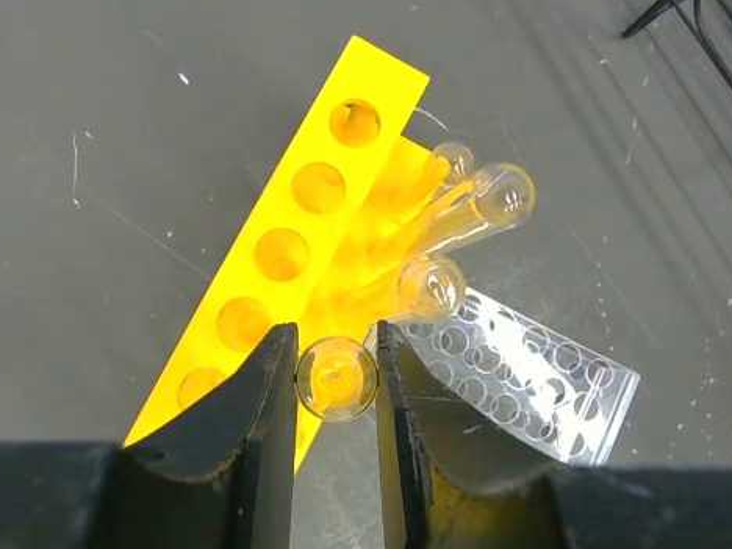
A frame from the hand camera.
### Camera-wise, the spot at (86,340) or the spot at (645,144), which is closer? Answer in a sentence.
Measured from the camera, the closer of the spot at (86,340) and the spot at (645,144) is the spot at (86,340).

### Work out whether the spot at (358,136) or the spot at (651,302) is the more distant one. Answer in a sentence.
As for the spot at (358,136) and the spot at (651,302), the farther away is the spot at (651,302).

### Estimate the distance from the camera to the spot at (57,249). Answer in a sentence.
The distance from the camera to the spot at (57,249) is 0.323 metres.

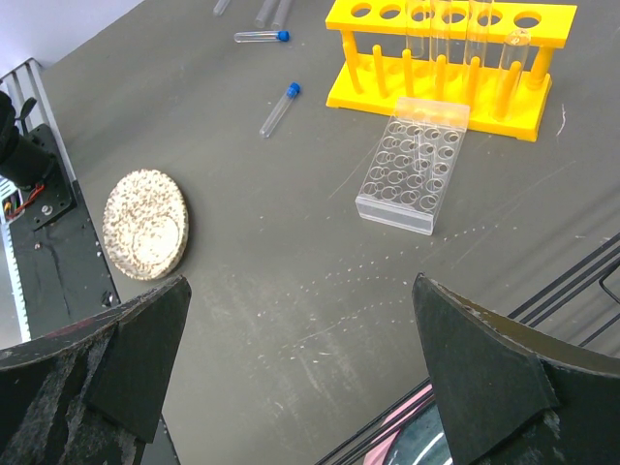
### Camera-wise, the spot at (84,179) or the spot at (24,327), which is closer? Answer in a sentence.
Measured from the camera, the closer of the spot at (84,179) and the spot at (24,327) is the spot at (24,327).

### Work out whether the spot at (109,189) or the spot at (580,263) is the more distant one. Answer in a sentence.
As for the spot at (109,189) and the spot at (580,263), the farther away is the spot at (109,189).

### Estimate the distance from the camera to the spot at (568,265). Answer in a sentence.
The distance from the camera to the spot at (568,265) is 0.329 metres.

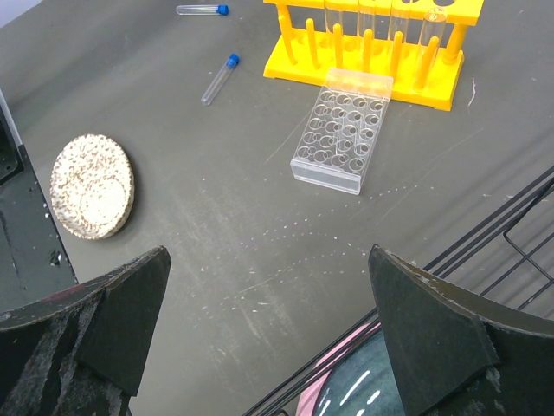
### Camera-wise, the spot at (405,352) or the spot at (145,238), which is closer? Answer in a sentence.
Measured from the camera, the closer of the spot at (405,352) and the spot at (145,238) is the spot at (405,352).

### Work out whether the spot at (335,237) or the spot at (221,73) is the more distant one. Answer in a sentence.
As for the spot at (335,237) and the spot at (221,73), the farther away is the spot at (221,73).

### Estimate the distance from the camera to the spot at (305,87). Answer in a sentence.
The distance from the camera to the spot at (305,87) is 0.436 metres.

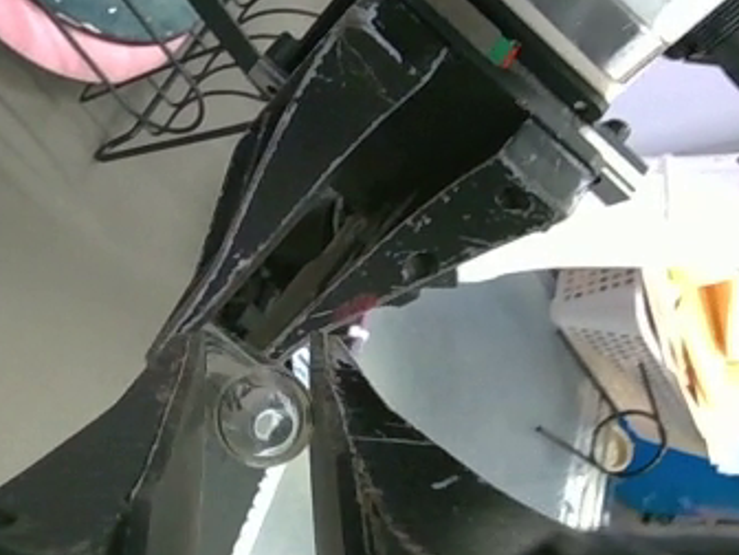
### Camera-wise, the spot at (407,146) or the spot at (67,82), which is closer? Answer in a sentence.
Measured from the camera, the closer of the spot at (407,146) and the spot at (67,82) is the spot at (407,146).

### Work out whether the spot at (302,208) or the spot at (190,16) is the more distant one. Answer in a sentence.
As for the spot at (302,208) and the spot at (190,16), the farther away is the spot at (190,16).

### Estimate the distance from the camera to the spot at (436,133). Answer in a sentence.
The distance from the camera to the spot at (436,133) is 0.203 metres.

